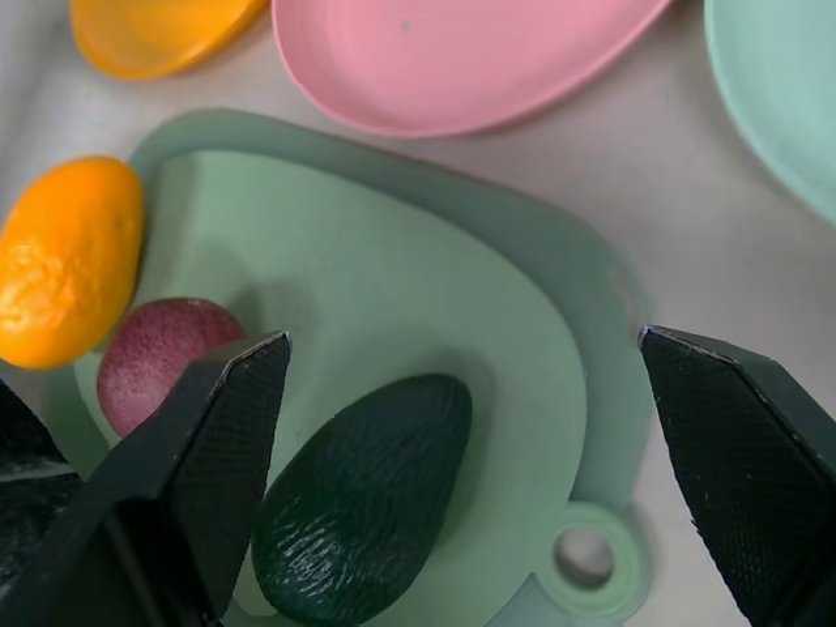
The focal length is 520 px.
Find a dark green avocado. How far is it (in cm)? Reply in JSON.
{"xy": [349, 521], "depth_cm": 14.8}
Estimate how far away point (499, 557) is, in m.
0.177
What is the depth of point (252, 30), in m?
0.280
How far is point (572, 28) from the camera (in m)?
0.195
